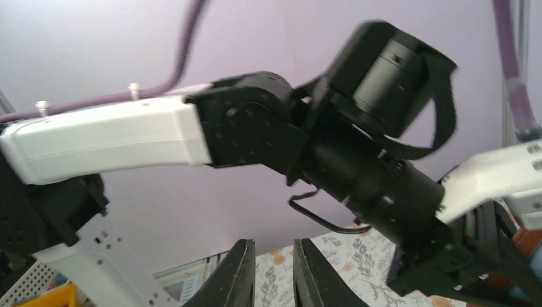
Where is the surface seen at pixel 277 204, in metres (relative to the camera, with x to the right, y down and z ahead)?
(0.012, 0.118, 0.674)

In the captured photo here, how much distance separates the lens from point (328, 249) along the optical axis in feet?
2.009

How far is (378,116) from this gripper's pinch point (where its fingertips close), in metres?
0.119

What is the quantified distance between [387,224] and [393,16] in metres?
0.493

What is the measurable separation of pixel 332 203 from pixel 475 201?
1.703 feet

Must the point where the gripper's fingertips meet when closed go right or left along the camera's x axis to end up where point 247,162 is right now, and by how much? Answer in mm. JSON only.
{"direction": "left", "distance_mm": 20}

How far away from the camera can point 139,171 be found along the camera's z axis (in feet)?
2.027

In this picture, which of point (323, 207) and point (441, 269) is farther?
point (323, 207)

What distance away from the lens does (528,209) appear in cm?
15.3

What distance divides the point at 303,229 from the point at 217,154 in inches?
21.73

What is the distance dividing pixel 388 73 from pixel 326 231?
59.6 cm

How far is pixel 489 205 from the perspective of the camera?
189 mm

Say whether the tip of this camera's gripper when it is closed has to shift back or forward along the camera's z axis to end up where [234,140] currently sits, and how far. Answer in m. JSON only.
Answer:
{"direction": "forward", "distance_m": 0.096}

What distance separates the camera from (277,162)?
19.3cm

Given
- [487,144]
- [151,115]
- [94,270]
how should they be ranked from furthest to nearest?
1. [487,144]
2. [94,270]
3. [151,115]

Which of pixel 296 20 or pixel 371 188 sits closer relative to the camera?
pixel 371 188

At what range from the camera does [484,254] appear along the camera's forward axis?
0.512 ft

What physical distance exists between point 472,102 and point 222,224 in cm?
64.7

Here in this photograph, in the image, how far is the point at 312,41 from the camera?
54.0 cm

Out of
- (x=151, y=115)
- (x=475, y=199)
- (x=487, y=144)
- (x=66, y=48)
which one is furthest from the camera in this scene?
(x=487, y=144)

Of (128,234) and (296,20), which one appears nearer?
(296,20)

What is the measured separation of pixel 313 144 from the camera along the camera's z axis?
0.660 feet

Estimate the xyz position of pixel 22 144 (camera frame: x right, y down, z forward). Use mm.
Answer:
(-211, -9, 229)

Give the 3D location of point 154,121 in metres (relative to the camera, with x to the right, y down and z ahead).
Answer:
(-0.088, -0.026, 0.207)

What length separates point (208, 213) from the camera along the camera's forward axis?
0.670 metres

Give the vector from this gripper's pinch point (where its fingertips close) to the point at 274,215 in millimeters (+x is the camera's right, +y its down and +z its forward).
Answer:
(4, 114, 590)

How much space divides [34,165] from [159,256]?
0.541 meters
